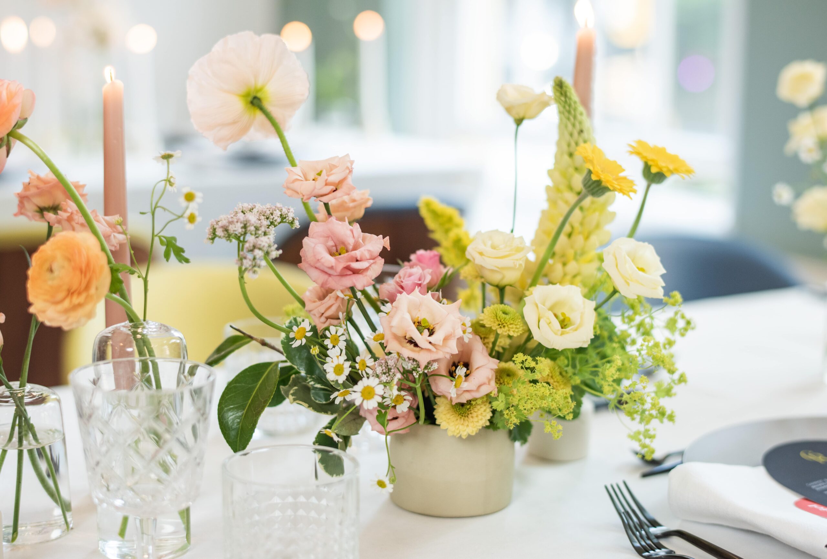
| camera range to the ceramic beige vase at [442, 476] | 111.0 cm. |
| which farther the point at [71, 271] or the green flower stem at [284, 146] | The green flower stem at [284, 146]. |
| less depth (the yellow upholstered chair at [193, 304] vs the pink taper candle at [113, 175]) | The pink taper candle. |
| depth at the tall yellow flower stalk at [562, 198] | 118.4 cm. |
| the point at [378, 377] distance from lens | 101.6 cm. |
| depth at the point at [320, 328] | 105.2 cm. |
